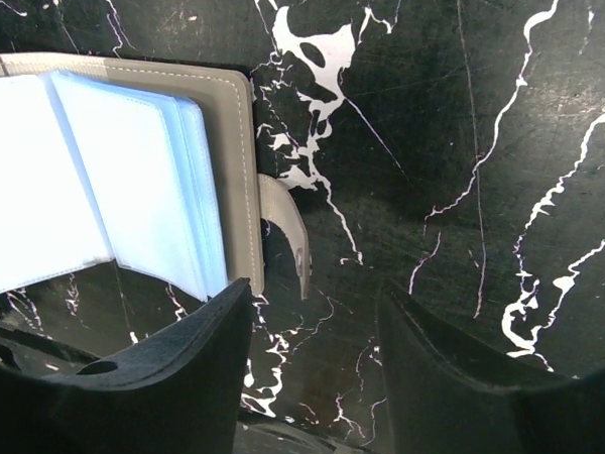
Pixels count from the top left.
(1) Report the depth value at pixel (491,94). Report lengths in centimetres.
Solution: 13.3
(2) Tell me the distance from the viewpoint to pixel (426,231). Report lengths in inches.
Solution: 6.7
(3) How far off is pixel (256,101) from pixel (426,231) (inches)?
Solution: 3.2
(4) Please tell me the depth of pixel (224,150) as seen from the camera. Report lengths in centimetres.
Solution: 17.3
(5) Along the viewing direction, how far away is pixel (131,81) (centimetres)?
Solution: 16.7
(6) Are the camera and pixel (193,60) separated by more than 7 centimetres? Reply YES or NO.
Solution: YES
